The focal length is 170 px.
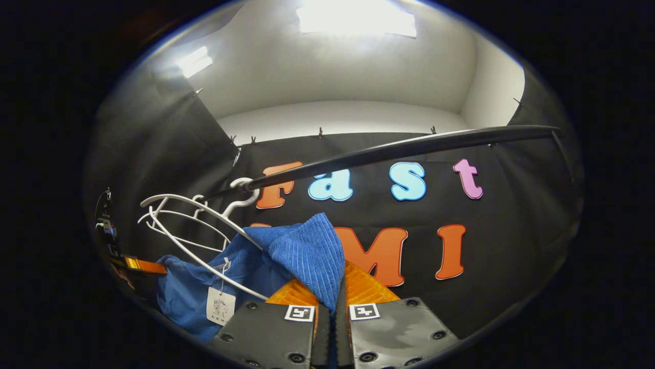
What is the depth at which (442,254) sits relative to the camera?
49.9 cm

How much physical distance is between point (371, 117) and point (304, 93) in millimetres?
946

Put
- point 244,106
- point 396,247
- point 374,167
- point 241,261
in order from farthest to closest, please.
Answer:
1. point 244,106
2. point 374,167
3. point 396,247
4. point 241,261

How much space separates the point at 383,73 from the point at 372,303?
2174mm

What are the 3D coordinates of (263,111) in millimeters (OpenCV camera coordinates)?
(-886, -1175, 1851)

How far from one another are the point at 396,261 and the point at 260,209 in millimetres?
654

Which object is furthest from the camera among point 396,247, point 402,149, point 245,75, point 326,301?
point 245,75

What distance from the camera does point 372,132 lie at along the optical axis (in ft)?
2.972

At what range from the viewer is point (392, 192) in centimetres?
66.7

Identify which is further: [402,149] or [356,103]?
[356,103]

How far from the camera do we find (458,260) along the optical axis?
0.462 meters

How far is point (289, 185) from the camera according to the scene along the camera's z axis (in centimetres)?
77.6

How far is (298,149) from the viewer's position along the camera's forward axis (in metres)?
0.912

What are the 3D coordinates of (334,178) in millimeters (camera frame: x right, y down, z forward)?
(27, -55, 763)

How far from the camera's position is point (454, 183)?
2.099ft

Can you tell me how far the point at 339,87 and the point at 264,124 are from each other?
1062 millimetres

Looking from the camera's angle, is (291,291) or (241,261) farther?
(241,261)

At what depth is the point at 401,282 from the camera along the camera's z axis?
48.6 cm

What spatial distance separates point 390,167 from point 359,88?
1.597 m

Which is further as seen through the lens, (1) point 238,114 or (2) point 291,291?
(1) point 238,114

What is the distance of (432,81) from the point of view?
1280mm

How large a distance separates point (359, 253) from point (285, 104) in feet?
7.298

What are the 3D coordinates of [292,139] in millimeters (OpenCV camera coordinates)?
(-229, -354, 976)
